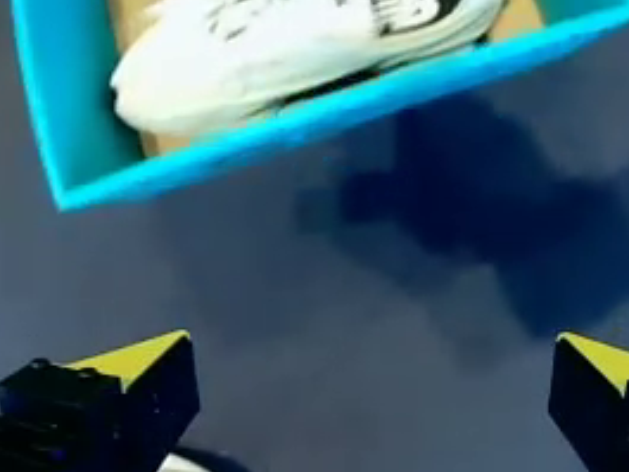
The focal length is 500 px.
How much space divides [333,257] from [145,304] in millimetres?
175

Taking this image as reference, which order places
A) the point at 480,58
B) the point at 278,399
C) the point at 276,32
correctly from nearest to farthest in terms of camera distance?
the point at 480,58, the point at 276,32, the point at 278,399

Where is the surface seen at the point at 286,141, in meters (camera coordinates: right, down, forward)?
(-0.019, -0.062, 0.327)

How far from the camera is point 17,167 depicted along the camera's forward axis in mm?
427

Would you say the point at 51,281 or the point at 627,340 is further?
the point at 51,281

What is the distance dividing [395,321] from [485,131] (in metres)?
0.172

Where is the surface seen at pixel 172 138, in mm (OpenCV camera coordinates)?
(-120, -78, 399)

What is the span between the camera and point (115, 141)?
35.7cm

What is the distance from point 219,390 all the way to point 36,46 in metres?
0.318

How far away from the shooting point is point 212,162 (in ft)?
0.999

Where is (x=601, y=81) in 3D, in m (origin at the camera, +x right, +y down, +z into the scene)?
(0.243, -0.126, 0.360)

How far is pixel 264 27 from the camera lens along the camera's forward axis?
0.957ft

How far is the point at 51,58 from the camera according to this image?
0.286m

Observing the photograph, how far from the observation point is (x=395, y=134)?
385 mm

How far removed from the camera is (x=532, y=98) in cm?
36.9

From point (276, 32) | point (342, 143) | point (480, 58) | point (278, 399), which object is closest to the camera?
point (480, 58)

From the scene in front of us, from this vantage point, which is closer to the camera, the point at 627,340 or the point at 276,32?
the point at 276,32

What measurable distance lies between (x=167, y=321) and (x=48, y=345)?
0.147 m

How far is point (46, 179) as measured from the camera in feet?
1.394

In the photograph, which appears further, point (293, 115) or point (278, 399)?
point (278, 399)

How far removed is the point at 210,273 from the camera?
419mm

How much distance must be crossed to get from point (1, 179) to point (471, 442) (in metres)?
0.515

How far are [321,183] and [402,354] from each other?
0.159 m
